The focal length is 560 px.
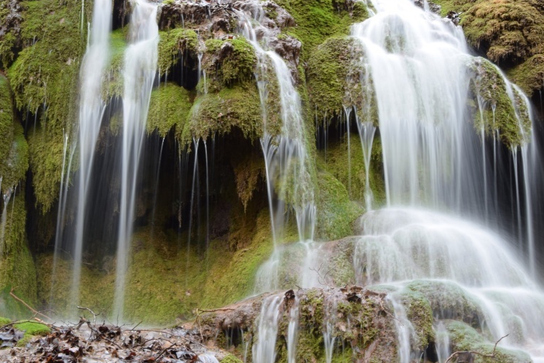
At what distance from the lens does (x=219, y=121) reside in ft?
27.1

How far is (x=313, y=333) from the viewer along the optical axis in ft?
19.9

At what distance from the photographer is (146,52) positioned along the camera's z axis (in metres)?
9.29

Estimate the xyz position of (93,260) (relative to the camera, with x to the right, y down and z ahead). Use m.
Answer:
(-2.97, 1.31, 9.39)

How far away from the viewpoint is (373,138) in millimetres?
9752

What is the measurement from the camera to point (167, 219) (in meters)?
9.80

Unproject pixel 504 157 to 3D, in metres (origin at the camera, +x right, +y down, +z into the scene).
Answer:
(4.13, -0.44, 9.97)

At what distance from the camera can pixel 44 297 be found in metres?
8.83

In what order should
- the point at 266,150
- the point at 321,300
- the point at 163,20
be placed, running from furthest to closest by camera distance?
the point at 163,20, the point at 266,150, the point at 321,300

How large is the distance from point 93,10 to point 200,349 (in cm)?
670

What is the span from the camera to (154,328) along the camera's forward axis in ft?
26.5

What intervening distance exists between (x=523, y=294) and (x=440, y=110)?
4076mm

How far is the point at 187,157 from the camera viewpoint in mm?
9069

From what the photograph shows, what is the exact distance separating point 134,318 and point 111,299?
1.81 feet

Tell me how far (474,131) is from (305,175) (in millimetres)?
3432

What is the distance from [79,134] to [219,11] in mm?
3334

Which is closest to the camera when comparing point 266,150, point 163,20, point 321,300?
point 321,300

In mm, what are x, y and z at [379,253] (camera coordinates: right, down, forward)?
(1415, 941, 7417)

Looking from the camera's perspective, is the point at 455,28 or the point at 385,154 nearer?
the point at 385,154

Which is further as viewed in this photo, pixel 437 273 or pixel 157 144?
pixel 157 144

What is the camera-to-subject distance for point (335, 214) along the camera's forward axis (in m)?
8.72

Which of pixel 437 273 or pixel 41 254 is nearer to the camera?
pixel 437 273

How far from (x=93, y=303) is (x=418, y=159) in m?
5.85
